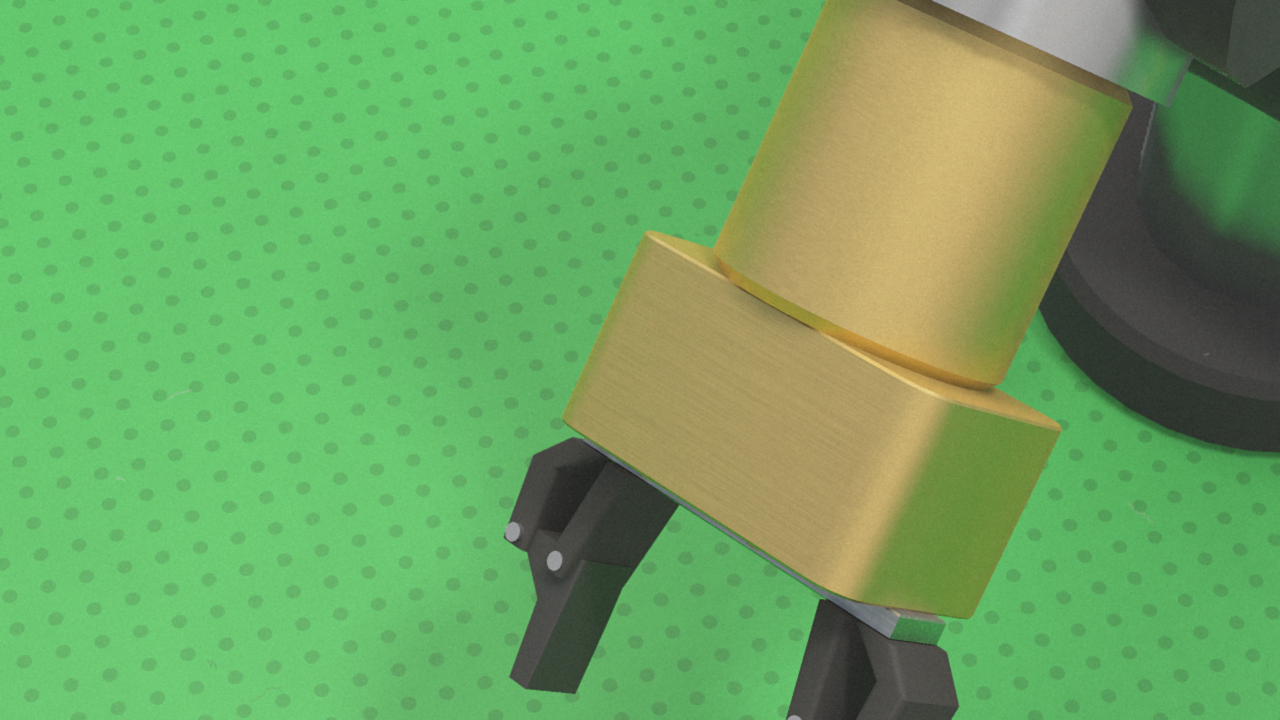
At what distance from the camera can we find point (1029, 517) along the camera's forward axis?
2.811ft

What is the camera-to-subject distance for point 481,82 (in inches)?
37.35

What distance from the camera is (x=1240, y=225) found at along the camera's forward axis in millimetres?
834

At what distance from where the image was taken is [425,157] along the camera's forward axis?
930 millimetres

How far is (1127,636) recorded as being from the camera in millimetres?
834

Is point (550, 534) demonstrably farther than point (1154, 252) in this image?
No

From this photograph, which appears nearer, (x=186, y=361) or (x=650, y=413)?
(x=650, y=413)

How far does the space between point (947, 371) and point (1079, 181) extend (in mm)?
49

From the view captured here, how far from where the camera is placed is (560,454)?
67.1 cm

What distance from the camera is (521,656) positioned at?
0.67m

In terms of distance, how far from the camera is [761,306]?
0.62 meters

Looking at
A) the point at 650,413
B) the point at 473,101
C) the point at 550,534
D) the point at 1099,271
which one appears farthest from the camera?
the point at 473,101

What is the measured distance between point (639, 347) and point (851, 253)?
59mm

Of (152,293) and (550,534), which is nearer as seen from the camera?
(550,534)

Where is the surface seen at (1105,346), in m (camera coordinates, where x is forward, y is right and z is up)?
(0.863, 0.139, 0.004)

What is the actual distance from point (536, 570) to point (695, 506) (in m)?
0.07

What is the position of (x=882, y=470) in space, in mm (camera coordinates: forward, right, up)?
(595, 50, -23)

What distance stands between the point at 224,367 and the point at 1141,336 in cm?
27.6

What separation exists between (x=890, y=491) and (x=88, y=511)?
335mm

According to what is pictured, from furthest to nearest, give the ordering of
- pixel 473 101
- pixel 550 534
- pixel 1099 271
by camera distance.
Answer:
pixel 473 101
pixel 1099 271
pixel 550 534

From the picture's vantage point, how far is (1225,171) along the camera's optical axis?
821 mm

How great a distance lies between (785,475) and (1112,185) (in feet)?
1.01

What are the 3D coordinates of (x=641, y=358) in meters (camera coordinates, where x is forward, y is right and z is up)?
(0.637, 0.000, 0.000)
